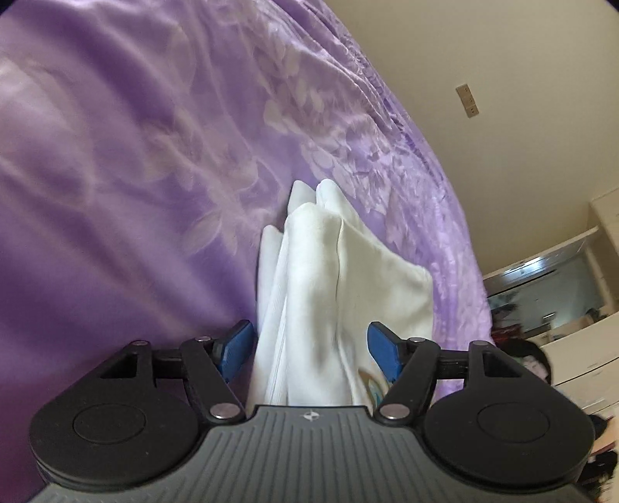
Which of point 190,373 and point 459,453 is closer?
point 459,453

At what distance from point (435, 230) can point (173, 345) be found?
2.152 feet

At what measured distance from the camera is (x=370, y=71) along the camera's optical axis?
72.4 cm

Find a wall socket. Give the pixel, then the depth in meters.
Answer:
(467, 101), 1.510 meters

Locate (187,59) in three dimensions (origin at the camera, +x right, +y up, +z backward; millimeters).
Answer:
(-77, 124, -137)

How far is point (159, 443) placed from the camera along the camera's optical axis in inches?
1.76

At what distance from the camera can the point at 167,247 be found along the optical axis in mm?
116

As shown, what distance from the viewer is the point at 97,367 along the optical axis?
69 mm

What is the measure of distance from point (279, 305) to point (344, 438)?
3.62 inches

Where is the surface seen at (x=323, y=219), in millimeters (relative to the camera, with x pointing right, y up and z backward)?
(7, 21, -161)

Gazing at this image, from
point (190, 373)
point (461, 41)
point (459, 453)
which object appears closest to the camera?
point (459, 453)

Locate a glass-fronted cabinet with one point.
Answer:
(549, 286)

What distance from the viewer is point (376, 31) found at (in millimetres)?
1237

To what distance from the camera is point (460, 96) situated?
1500mm

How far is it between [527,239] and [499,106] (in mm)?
1591

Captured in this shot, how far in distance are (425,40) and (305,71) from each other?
160.9 cm

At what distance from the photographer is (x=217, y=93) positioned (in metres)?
0.168

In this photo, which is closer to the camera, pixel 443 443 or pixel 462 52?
pixel 443 443

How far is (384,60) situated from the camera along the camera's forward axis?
138.3 cm
